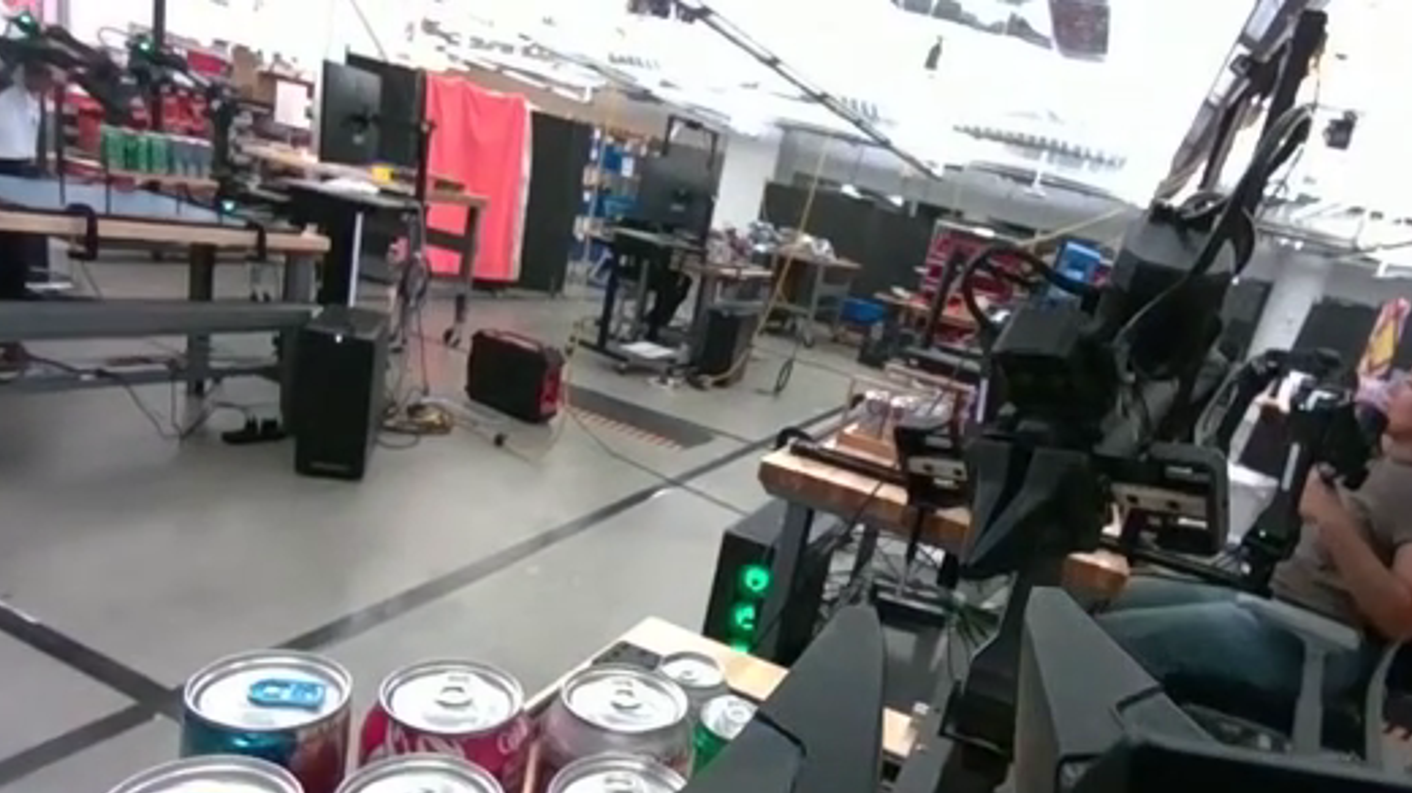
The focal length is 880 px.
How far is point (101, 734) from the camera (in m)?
1.814
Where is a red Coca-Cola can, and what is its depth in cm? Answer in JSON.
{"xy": [449, 710], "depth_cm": 34.3}
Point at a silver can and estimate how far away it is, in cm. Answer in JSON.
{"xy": [405, 791], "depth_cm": 29.6}
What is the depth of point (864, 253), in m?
5.609
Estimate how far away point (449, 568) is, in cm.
285.7
